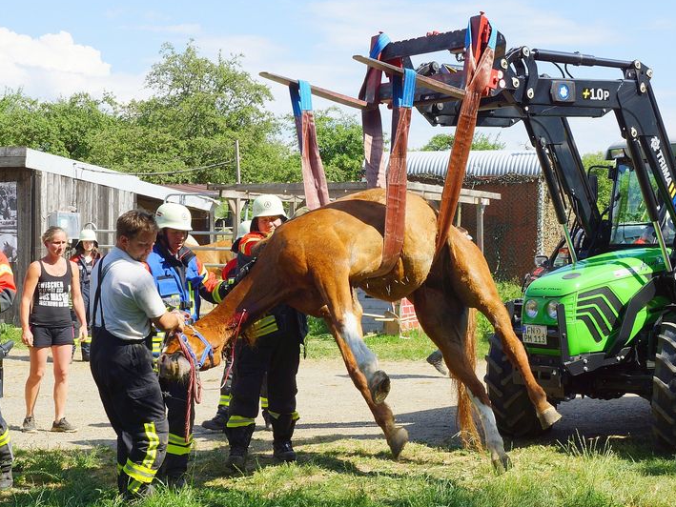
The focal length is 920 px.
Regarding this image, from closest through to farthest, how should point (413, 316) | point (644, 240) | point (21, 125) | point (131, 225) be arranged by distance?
point (131, 225)
point (644, 240)
point (413, 316)
point (21, 125)

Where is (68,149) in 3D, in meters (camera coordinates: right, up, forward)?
(-13.01, 5.04, 45.28)

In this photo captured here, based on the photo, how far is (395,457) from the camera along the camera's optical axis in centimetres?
678

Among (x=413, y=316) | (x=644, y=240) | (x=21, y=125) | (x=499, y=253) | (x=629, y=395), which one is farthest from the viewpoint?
(x=21, y=125)

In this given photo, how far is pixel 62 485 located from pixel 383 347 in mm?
8122

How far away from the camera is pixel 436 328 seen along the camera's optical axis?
6513mm

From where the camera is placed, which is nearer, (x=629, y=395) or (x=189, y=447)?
(x=189, y=447)

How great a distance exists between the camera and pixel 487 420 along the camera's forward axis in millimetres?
6328

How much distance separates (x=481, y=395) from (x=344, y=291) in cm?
165

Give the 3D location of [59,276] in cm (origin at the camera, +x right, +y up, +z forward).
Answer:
(-255, -22, 860)

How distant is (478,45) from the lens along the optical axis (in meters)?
5.57

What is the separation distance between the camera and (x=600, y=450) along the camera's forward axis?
6.87 metres

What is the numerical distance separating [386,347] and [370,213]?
27.1 feet

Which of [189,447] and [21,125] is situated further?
[21,125]

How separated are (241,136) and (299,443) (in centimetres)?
3772

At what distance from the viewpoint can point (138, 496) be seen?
17.8 ft

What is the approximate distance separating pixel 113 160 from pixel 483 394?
118 feet

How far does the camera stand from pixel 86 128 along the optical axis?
45880mm

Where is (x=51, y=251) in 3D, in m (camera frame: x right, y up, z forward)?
(-2.67, 0.02, 8.72)

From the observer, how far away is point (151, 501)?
205 inches

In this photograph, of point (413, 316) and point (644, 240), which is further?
point (413, 316)

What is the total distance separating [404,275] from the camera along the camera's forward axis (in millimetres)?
5844

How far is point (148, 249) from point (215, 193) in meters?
15.0
